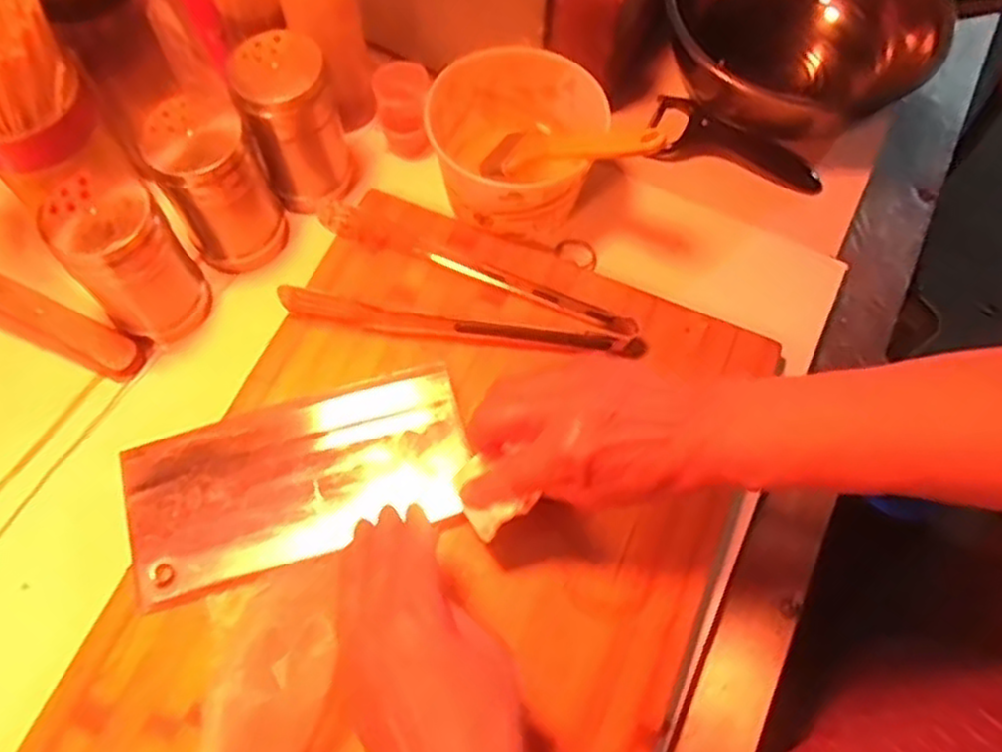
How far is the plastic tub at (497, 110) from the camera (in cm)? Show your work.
Opposite edges: (522, 45), (522, 235)
Real span across the view ≈ 12.9 cm
Span in pixels = 235 − 45 = 190 px
Focal length ≈ 770 px
Depth = focal length × real span ÷ span in pixels = 770 × 12.9 ÷ 190 = 52.3 cm
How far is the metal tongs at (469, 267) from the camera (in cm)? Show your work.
Opposite edges: (282, 287), (634, 356)
Real span across the view ≈ 23.4 cm
Span in pixels = √((634 − 282)² + (356 − 287)²) = 359 px
Depth = focal length × real span ÷ span in pixels = 770 × 23.4 ÷ 359 = 50.2 cm
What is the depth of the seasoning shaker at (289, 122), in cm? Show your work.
Opposite edges: (261, 32), (313, 213)
Real span across the view ≈ 12.6 cm
Span in pixels = √((313 − 261)² + (213 − 32)²) = 188 px
Depth = focal length × real span ÷ span in pixels = 770 × 12.6 ÷ 188 = 51.6 cm
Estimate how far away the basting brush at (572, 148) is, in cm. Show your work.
Opposite edges: (481, 163), (664, 134)
Real span across the view ≈ 11.9 cm
Span in pixels = √((664 − 481)² + (163 − 134)²) = 185 px
Depth = focal length × real span ÷ span in pixels = 770 × 11.9 ÷ 185 = 49.5 cm
